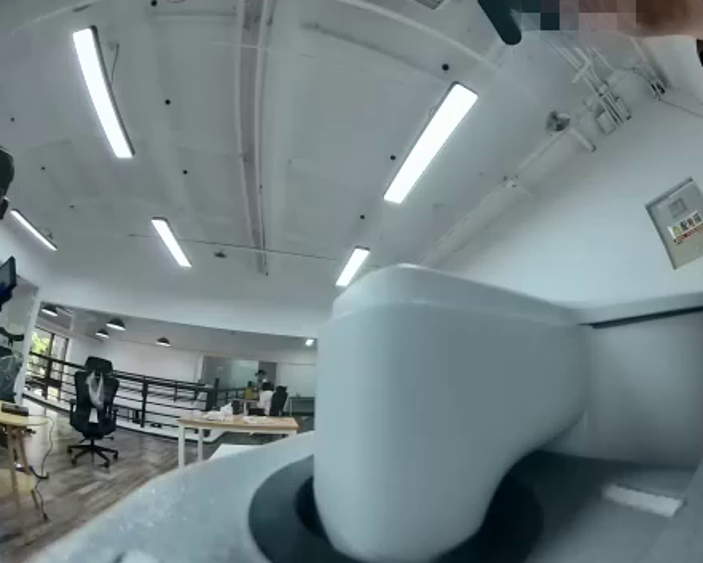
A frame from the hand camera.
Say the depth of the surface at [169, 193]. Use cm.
302.5 centimeters.

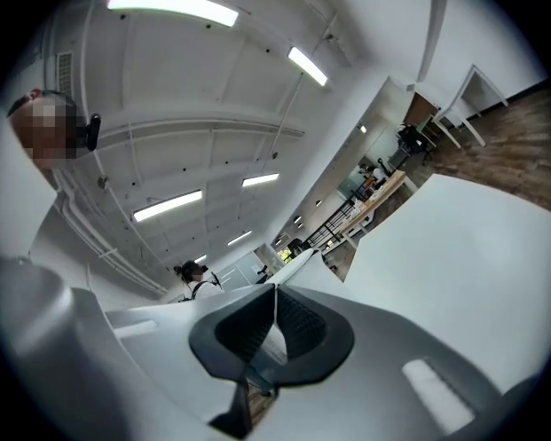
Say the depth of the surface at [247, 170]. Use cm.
369.1 centimeters.

